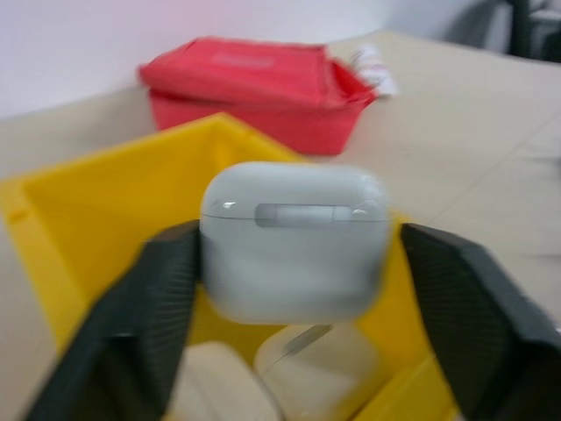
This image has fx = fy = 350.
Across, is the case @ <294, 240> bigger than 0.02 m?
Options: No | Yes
Yes
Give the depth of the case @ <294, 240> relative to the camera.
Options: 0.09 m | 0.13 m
0.09 m
